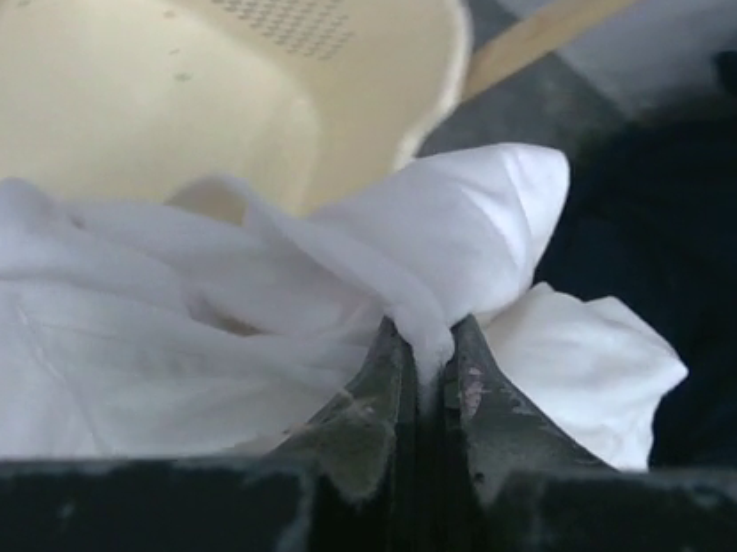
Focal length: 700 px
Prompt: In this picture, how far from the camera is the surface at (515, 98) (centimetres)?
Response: It's about 66.2 cm away.

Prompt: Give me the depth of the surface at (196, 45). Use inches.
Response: Looks like 20.1 in.

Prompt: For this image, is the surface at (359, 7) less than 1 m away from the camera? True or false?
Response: true

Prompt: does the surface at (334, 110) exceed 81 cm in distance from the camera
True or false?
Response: false

